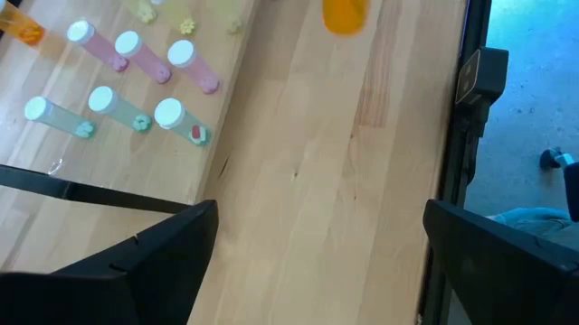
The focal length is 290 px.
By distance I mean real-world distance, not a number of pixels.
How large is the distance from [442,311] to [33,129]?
578 millimetres

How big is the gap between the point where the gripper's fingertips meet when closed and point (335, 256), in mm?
209

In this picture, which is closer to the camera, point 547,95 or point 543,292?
point 543,292

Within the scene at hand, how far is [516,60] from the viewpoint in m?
1.117

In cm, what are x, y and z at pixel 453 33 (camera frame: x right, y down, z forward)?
(19.2, -15.6, 34.4)

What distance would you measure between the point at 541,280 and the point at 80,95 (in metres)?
0.537

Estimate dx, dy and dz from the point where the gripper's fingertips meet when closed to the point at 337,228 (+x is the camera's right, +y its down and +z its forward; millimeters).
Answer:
(38, 48, 199)

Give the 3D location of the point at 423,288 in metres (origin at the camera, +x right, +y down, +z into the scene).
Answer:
(0.128, 0.120, 0.282)

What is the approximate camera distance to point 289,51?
1.243 feet

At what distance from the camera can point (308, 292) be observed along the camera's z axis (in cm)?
29.6

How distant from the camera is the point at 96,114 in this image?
1.170 ft

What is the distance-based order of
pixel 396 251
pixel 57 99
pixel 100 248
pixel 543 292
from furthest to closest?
1. pixel 57 99
2. pixel 100 248
3. pixel 396 251
4. pixel 543 292

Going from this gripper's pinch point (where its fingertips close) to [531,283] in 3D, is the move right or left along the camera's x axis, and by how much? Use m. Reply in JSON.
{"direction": "right", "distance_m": 0.042}

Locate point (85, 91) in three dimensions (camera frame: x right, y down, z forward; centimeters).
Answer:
(-30.7, -10.9, 43.0)

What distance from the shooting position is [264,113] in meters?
0.361

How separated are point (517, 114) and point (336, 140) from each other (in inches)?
42.22

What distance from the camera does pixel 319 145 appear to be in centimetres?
33.6

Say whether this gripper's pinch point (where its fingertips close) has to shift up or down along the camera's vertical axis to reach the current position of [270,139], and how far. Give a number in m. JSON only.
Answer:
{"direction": "up", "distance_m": 0.050}

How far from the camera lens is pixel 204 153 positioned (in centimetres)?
31.1

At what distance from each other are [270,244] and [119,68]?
11.22 inches

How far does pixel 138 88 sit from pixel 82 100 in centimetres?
14.1

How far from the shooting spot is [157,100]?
0.343 meters

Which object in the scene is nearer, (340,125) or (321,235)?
(321,235)

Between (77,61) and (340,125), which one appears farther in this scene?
(77,61)

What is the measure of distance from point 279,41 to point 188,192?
0.228 metres

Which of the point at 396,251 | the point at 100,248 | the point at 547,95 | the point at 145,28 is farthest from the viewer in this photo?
the point at 547,95

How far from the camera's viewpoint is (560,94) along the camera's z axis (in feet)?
3.445
